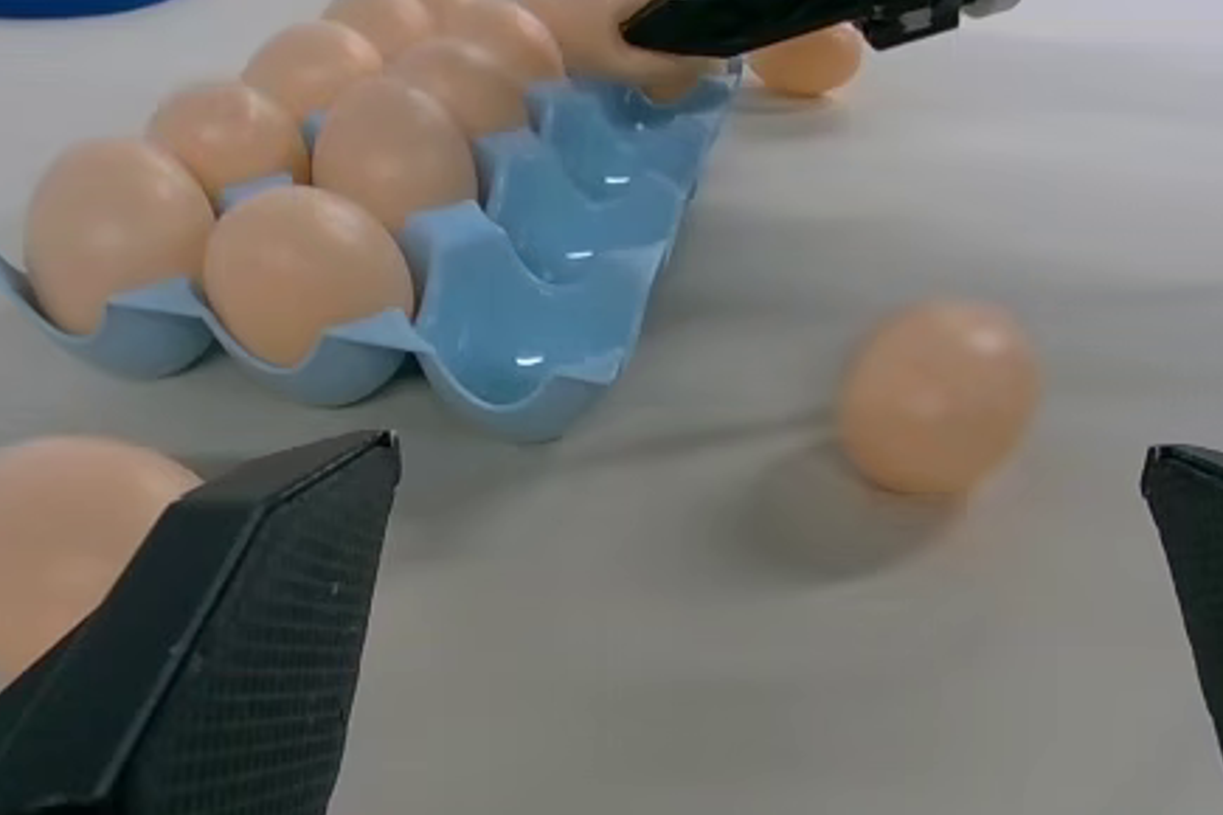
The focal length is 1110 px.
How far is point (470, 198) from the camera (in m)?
0.281
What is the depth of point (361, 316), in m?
0.235
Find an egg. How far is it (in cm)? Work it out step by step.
Position in the image: (119, 220)
Edges: (27, 269), (192, 178)
Size in pixels = sqrt((192 - 27)^2 + (269 - 178)^2) = 188 px
Actual size: about 4.0 cm
Distance from the camera = focal length * actual size / size in pixels = 1110 * 4.0 / 188 = 23.6 cm
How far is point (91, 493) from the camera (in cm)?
16.8
